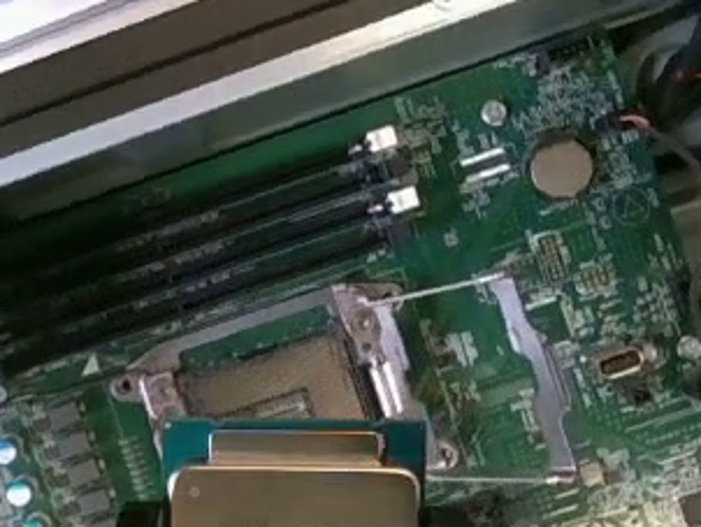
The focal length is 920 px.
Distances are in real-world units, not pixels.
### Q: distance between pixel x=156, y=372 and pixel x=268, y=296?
4.5 centimetres

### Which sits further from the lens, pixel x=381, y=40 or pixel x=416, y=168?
pixel x=416, y=168

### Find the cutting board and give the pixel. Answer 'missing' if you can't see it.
missing

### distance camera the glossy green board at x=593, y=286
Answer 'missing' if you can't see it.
31.5 centimetres

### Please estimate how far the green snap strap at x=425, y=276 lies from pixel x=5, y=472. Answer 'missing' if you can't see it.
missing

